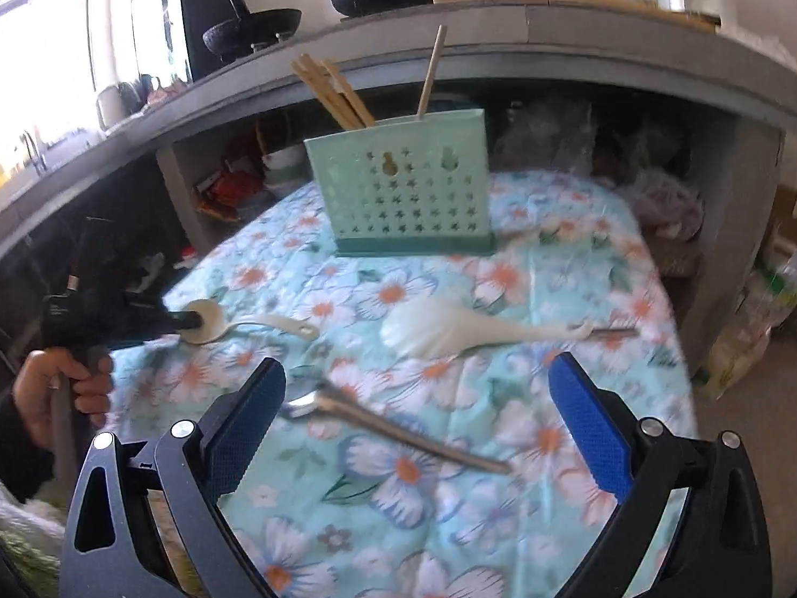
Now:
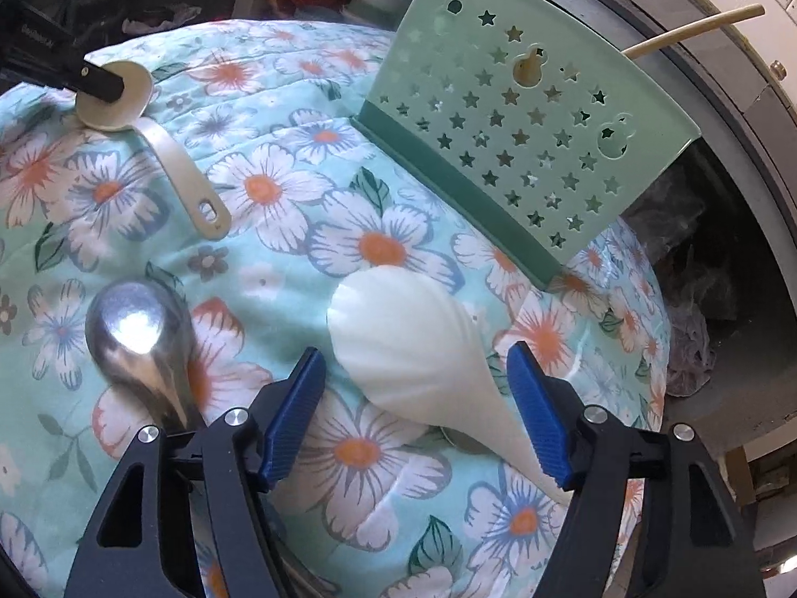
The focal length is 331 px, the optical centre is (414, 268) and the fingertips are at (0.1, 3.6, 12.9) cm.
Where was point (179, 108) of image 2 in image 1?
[245, 307]
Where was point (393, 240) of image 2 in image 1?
[394, 287]
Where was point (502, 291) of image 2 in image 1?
[461, 271]
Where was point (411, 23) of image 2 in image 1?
[324, 186]
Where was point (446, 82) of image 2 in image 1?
[364, 202]
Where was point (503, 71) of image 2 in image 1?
[381, 175]
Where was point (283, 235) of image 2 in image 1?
[346, 319]
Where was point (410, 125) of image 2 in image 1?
[365, 234]
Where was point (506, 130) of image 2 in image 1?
[406, 200]
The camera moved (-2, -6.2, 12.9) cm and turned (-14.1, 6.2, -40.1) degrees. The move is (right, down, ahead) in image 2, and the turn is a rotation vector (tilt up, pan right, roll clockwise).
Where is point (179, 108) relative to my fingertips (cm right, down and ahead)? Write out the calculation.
Same point in image 1: (245, 307)
Lens distortion: too large to triangulate
Estimated depth ≈ 15.1 cm
Right of the camera ≈ -14.8 cm
Down from the camera ≈ -10.1 cm
From the fingertips = (right, down, depth) - fingertips = (-14.8, -10.1, 15.1) - (0.1, 3.6, 12.9) = (-14.9, -13.7, 2.2) cm
Between the fingers? no
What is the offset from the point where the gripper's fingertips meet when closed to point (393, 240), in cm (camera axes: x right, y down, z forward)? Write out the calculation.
Same point in image 1: (394, 287)
Lens distortion: small
Corrected for the turn = (394, 287) rotated by (14.1, -6.2, 40.1) degrees = (380, 181)
Disparity in y = 181 - 240 = -59 px
Pixels from centre = 181 - 268 = -87 px
Depth = (focal length * move down - pixels from centre * move ahead) / disparity = (331 * (-6.2) - (-87) * 12.9) / (-59) = (-2052.2 - (-1122.3)) / (-59) = -929.9 / (-59) = 15.8 cm
Right of the camera = (x - centre x) * depth / focal length = (393 - 414) * 15.8 / 331 = -1.0 cm
Down from the camera = (y - centre y) * depth / focal length = (240 - 268) * 15.8 / 331 = -1.3 cm
From the fingertips = (right, down, depth) - fingertips = (-1.0, -1.3, 15.8) - (0.1, 3.6, 12.9) = (-1.1, -4.9, 2.9) cm
Between the fingers? no
